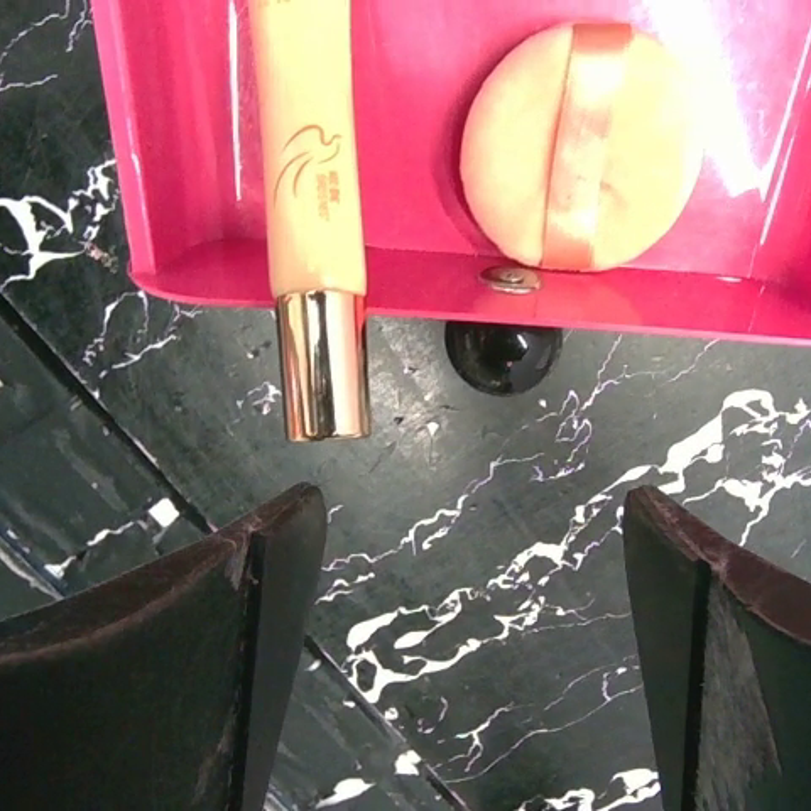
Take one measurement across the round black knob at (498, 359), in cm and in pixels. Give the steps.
Real size ≈ 2.6 cm
Edges: (450, 357), (553, 362)
Size in pixels = √((553 - 450)² + (362 - 357)²) = 103 px
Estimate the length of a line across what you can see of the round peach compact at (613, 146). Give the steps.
Real size ≈ 5.8 cm
Edges: (462, 146), (702, 146)
Size in pixels = 702 - 462 = 240 px
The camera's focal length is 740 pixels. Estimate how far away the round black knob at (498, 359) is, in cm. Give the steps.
Depth = focal length × real size / size in pixels = 740 × 2.6 / 103 = 18.7 cm
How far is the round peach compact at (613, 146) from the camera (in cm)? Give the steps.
Depth = focal length × real size / size in pixels = 740 × 5.8 / 240 = 17.9 cm
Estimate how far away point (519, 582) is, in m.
0.311
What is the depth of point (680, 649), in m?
0.102
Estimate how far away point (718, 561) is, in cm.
9.8
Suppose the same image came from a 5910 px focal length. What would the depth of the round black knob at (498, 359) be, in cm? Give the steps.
Depth = focal length × real size / size in pixels = 5910 × 2.6 / 103 = 149.2 cm
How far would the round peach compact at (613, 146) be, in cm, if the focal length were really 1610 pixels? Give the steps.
Depth = focal length × real size / size in pixels = 1610 × 5.8 / 240 = 38.9 cm
